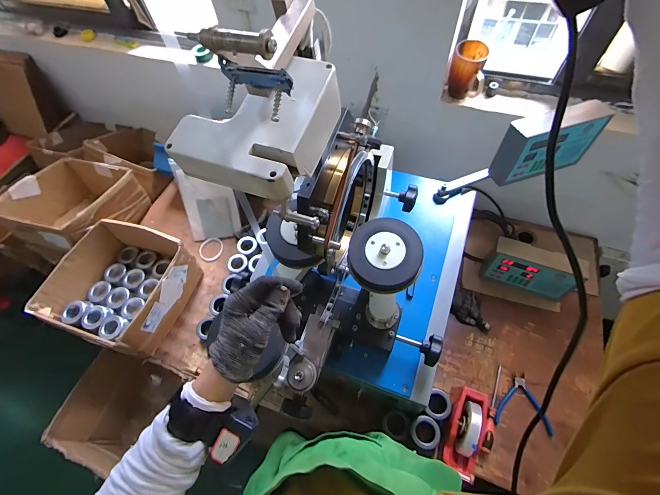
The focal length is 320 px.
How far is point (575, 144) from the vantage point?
2.331ft

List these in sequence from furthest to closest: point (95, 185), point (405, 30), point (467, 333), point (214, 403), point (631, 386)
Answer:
point (95, 185) > point (467, 333) > point (405, 30) > point (214, 403) > point (631, 386)

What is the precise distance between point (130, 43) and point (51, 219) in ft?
2.297

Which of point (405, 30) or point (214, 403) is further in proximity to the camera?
point (405, 30)

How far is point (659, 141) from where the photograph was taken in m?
0.146

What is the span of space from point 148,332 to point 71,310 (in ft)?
0.915

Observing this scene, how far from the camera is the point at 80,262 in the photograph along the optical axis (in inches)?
38.03

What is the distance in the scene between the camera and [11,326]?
1.691m

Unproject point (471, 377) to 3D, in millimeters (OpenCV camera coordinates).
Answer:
(388, 358, 875)

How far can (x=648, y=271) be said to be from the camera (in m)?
0.162

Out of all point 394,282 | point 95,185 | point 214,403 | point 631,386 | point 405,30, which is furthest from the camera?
point 95,185

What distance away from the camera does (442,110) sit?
0.878 meters

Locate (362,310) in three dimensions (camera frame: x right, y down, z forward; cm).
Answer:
(7.1, 13.6, 69.3)

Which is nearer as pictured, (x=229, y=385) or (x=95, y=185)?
(x=229, y=385)

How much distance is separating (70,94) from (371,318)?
1.639 meters

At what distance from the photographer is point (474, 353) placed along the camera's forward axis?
907mm

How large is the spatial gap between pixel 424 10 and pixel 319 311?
73.0 cm

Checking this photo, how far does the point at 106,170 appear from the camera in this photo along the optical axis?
1.164m

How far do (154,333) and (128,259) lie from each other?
30.1 cm

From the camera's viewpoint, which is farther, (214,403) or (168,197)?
(168,197)

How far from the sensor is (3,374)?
5.502ft

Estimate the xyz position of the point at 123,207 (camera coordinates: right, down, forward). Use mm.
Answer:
(-708, -136, 1092)

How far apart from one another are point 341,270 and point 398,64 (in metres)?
0.583
